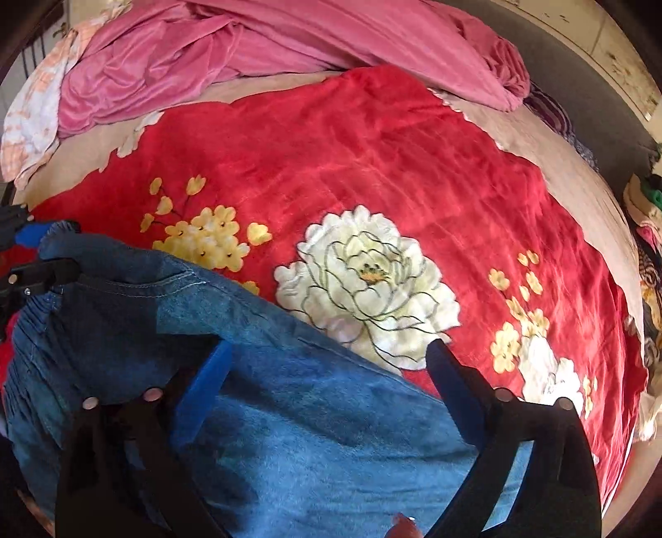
Not the pixel distance, the real one: how far is the point at 329,213 from the point at 302,297? Roughly is fine. Spell it out.
six centimetres
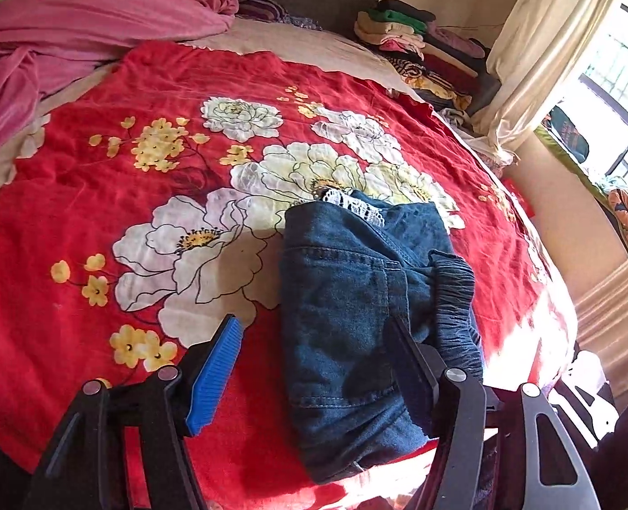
Not the pixel distance, the real one: how far is the point at 253,269 from the point at 420,191? Roughly is fine. Spell it out.
twenty-seven centimetres
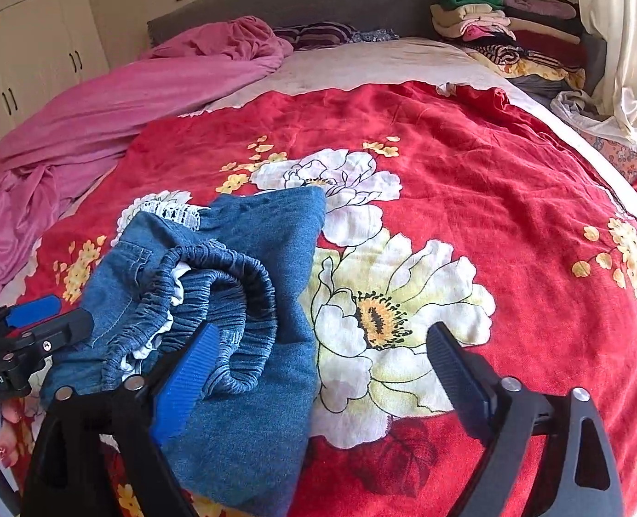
Not the pixel distance, the real one: how far is the point at 441,430 from the point at 479,388? Roughly is fine. Spell it out.
seven centimetres
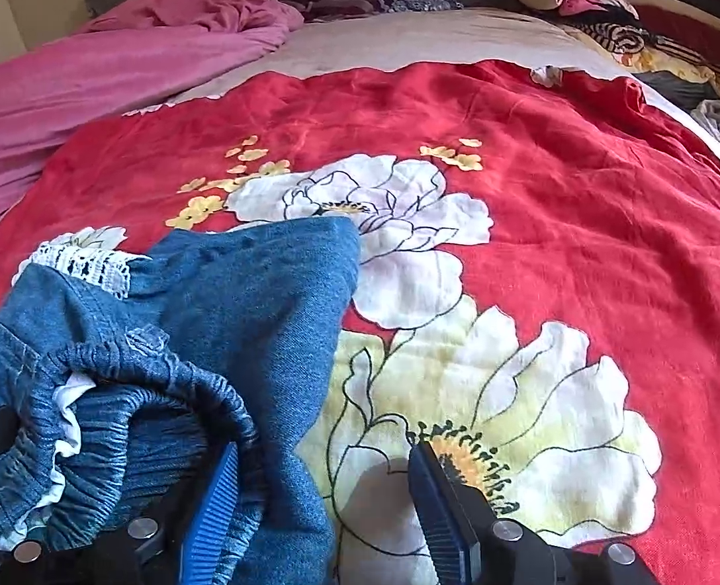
Not the pixel distance, the real one: how far is the point at 228,76 from the point at 456,124? Roughly is fine. Spell it out.
fifty-eight centimetres
